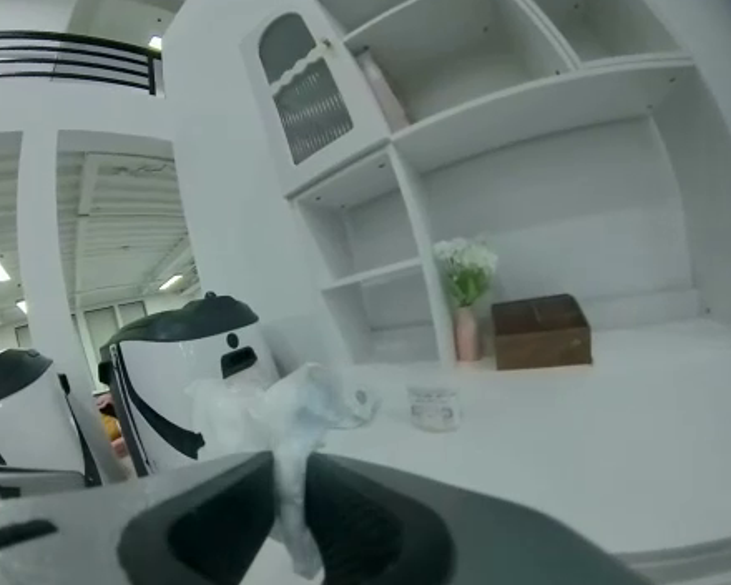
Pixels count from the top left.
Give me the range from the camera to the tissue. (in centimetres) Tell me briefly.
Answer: It's roughly 10.1cm from the lens.
